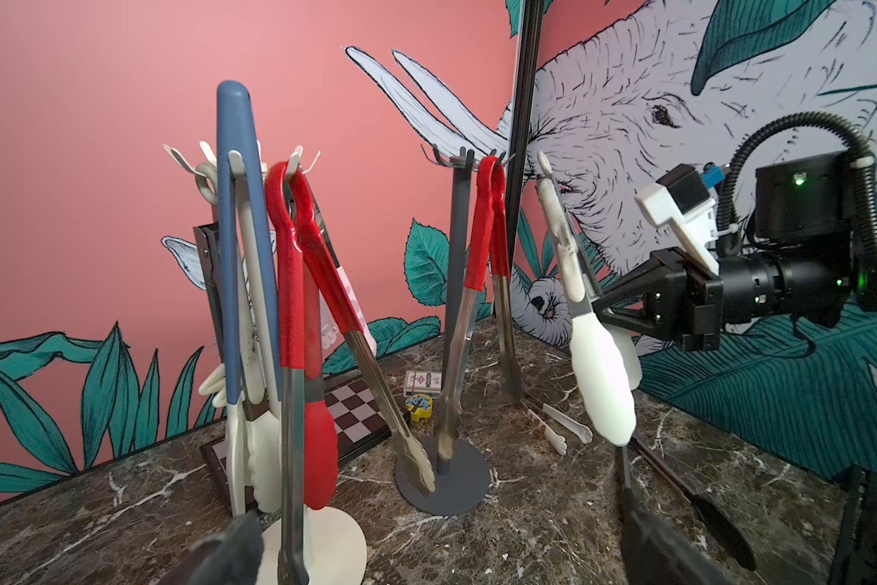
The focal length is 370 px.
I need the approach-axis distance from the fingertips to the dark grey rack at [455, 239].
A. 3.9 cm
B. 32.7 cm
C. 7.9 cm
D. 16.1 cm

B

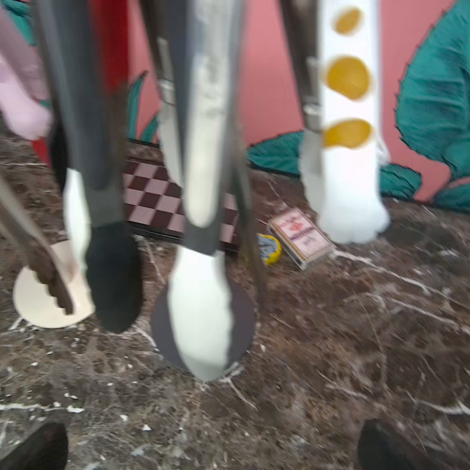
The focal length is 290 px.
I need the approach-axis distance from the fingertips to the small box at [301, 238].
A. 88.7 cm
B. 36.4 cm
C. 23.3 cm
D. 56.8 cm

B

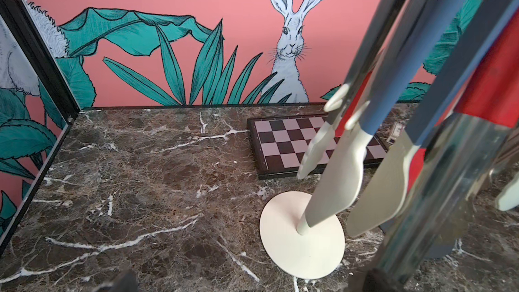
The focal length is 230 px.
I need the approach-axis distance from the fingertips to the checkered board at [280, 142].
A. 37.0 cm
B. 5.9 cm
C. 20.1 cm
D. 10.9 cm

A

